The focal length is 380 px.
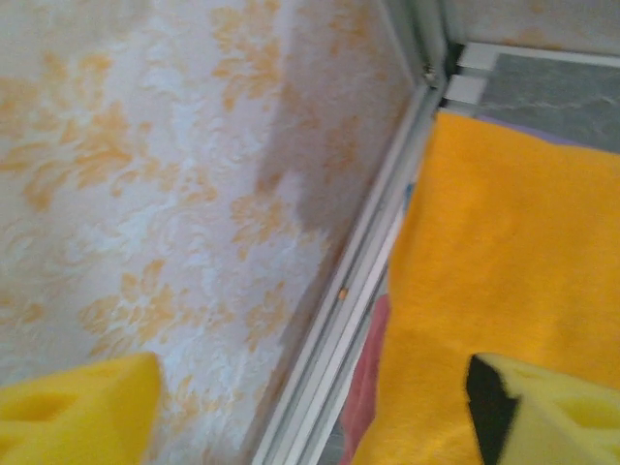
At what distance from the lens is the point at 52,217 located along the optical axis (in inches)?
5.35

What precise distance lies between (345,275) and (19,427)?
28.4cm

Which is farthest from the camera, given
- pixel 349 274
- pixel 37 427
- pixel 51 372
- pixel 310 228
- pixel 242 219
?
pixel 349 274

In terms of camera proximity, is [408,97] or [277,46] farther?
[408,97]

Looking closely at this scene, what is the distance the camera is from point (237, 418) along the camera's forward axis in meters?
0.311

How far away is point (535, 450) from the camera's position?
6.5 centimetres

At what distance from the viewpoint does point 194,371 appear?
0.238m

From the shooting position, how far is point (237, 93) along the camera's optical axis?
0.185 meters

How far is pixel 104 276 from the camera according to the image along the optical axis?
6.37 inches

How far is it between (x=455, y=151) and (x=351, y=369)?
217 mm

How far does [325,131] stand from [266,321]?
0.482 ft

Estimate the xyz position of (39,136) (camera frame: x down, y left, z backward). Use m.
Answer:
(-0.032, 0.087, -0.123)

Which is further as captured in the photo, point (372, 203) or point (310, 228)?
point (372, 203)

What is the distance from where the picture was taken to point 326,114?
255 millimetres

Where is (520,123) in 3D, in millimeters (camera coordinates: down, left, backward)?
(-79, -155, -271)

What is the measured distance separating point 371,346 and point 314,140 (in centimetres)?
13.5

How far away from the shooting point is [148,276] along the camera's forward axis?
0.182 metres
